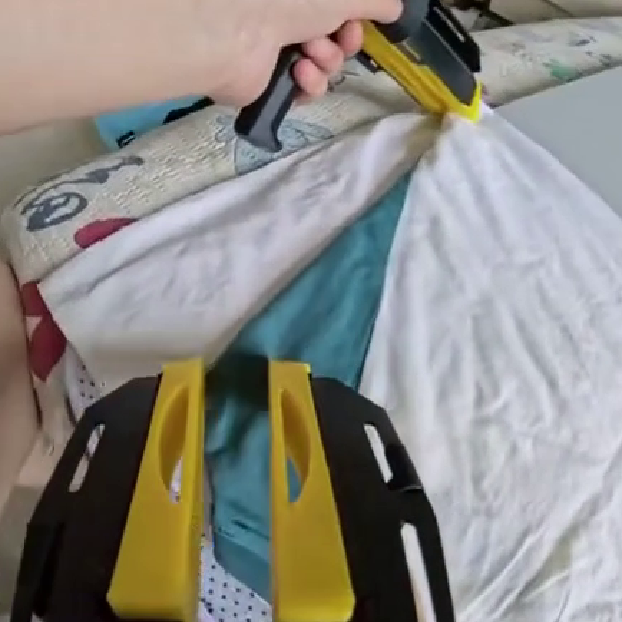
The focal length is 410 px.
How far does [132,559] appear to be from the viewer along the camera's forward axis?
2.20 inches

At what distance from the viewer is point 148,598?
0.050m

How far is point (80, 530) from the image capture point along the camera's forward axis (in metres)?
0.059

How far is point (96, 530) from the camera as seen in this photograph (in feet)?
0.195

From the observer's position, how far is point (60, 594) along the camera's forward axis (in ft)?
0.155
